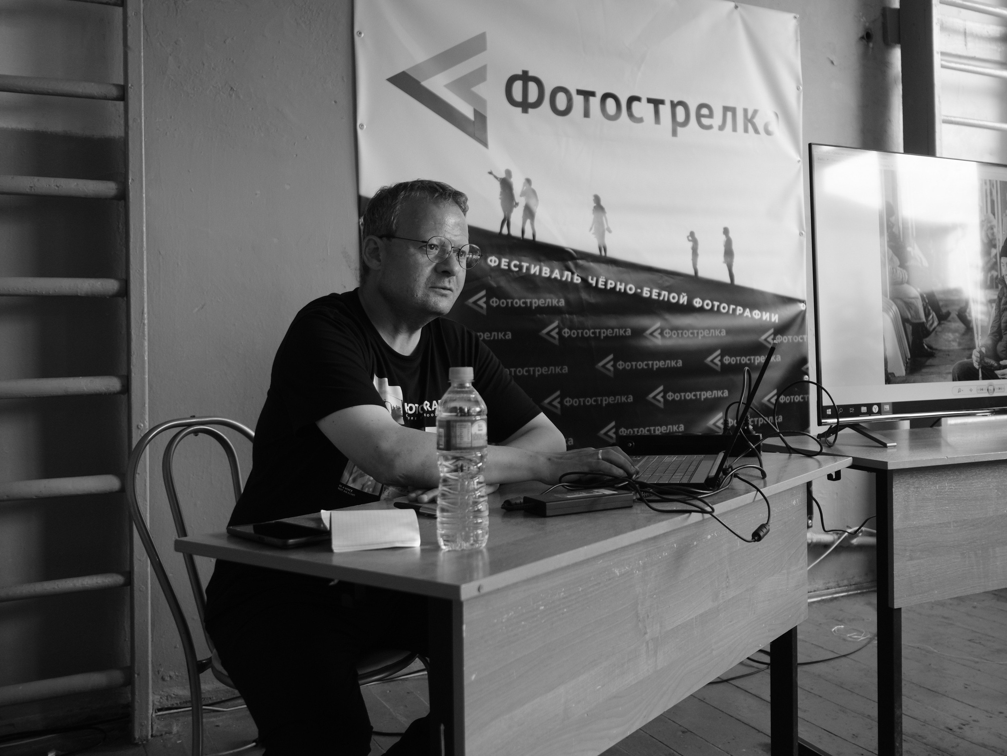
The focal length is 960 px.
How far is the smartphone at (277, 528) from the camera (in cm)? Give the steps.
Edges: (229, 526), (322, 541)
Real size across the view ~ 12.4 cm
Size in the image = sqrt((322 - 229)**2 + (541 - 526)**2) = 94 px
Depth = focal length * real size / size in the image = 960 * 12.4 / 94 = 126.6 cm
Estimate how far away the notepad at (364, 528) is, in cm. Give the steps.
Edges: (324, 524), (418, 522)
Real size across the view ~ 11.8 cm
Size in the image = sqrt((418 - 324)**2 + (524 - 522)**2) = 94 px
Depth = focal length * real size / size in the image = 960 * 11.8 / 94 = 120.5 cm
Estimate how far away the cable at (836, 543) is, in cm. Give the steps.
Edges: (808, 569), (876, 514)
Real size across the view ~ 32.9 cm
Size in the image = sqrt((876 - 808)**2 + (569 - 514)**2) = 87 px
Depth = focal length * real size / size in the image = 960 * 32.9 / 87 = 363.0 cm
